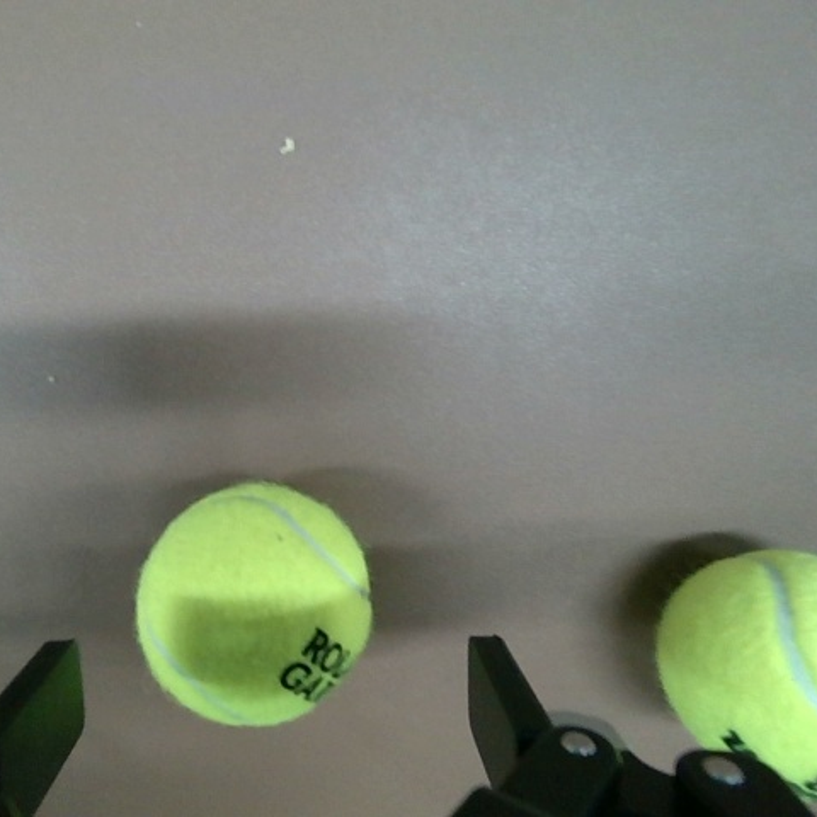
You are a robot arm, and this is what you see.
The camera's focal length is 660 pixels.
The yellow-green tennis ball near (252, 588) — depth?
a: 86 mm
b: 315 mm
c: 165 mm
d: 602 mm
c
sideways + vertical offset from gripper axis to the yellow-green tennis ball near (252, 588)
Left 6 mm, up 15 mm.
